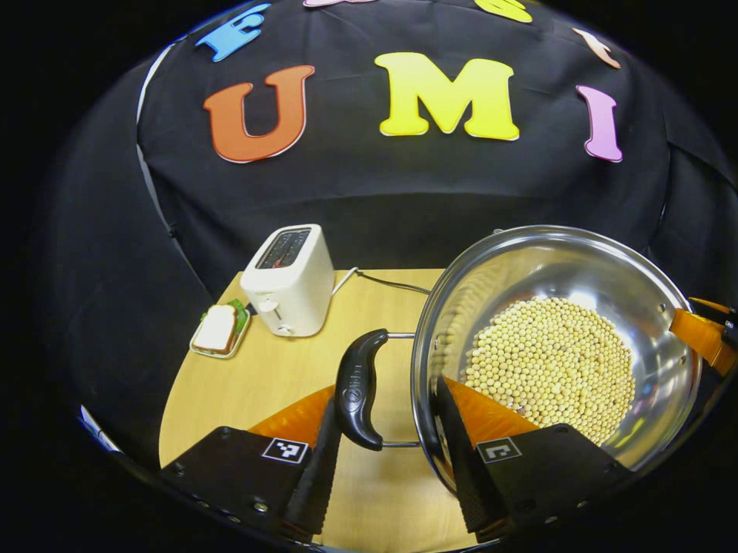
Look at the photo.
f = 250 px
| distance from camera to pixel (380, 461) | 25.8 cm |
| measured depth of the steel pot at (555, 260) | 18.0 cm |
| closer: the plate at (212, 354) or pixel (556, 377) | pixel (556, 377) |
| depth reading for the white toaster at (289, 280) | 38.1 cm |
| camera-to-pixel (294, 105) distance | 42.6 cm |
